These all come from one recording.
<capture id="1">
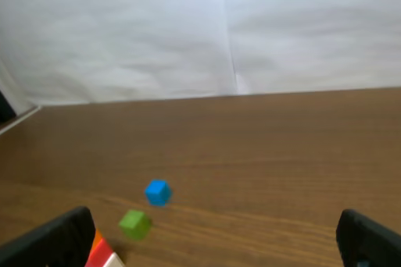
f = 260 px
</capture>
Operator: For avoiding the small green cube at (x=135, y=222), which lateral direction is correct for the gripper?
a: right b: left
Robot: a
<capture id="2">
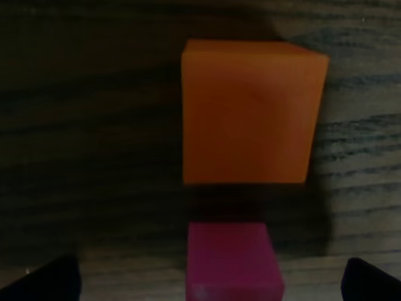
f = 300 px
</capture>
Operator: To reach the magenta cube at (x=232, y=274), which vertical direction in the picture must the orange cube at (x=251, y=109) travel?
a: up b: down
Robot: b
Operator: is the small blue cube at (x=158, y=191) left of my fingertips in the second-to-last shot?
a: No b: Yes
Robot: b
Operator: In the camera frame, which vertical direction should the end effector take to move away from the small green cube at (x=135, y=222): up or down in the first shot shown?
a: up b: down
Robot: a
